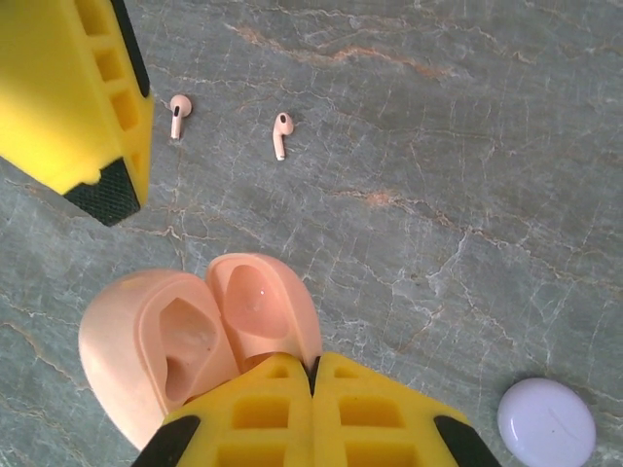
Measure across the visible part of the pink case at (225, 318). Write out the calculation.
Real size ≈ 5.1 cm
Opposite edges: (89, 383), (301, 282)
Size in the image = √((301 − 89)² + (383 − 282)²) = 235 px
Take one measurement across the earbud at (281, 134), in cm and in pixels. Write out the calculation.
Real size ≈ 3.2 cm
Opposite edges: (277, 159), (286, 114)
Size in the image = √((286 − 277)² + (159 − 114)²) = 46 px
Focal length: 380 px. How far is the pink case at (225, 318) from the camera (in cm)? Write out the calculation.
Depth = focal length × real size / size in the image = 380 × 5.1 / 235 = 8.2 cm
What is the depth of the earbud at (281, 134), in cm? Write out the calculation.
Depth = focal length × real size / size in the image = 380 × 3.2 / 46 = 26.4 cm
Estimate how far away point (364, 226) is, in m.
0.26
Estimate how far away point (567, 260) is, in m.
0.24
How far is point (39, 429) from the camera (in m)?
0.27
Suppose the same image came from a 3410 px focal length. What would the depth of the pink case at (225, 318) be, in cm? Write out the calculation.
Depth = focal length × real size / size in the image = 3410 × 5.1 / 235 = 74.0 cm
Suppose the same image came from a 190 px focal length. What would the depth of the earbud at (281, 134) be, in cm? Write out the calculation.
Depth = focal length × real size / size in the image = 190 × 3.2 / 46 = 13.2 cm
